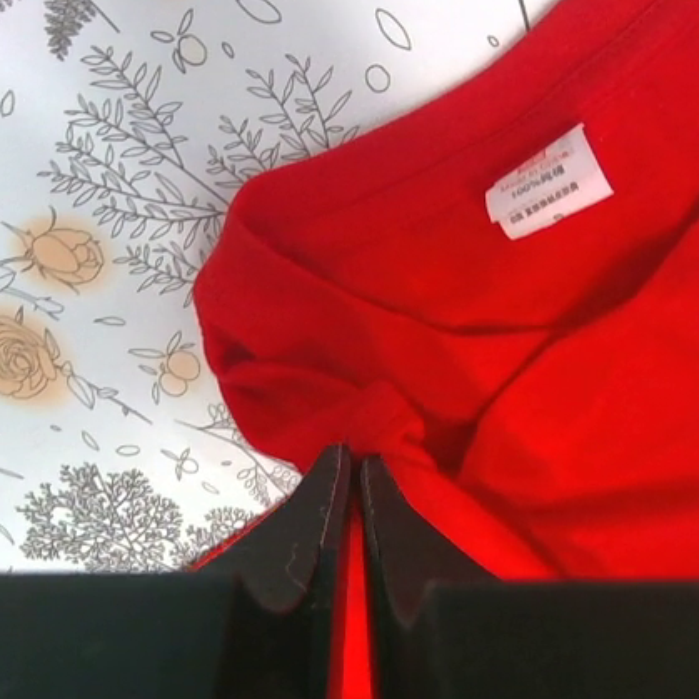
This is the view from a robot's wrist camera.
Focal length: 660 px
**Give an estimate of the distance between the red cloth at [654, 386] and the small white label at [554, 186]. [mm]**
73 mm

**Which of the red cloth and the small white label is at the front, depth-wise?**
The small white label

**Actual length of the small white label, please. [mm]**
28 mm

